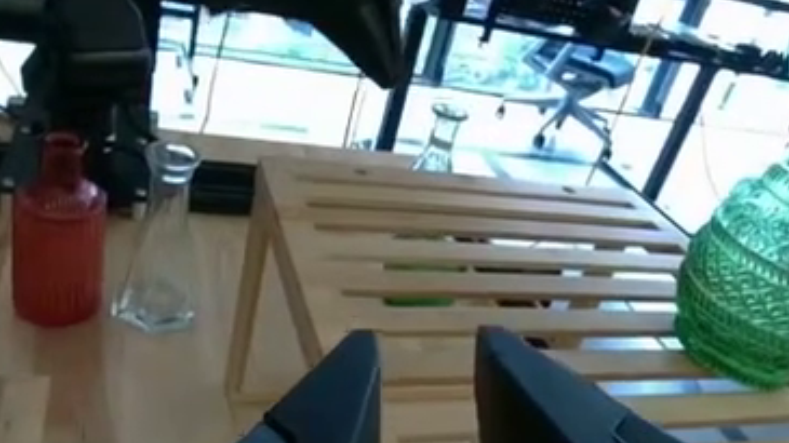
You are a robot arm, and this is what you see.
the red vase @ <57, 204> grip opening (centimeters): 5.6
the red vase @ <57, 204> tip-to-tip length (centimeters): 12.9
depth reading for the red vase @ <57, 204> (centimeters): 44.9
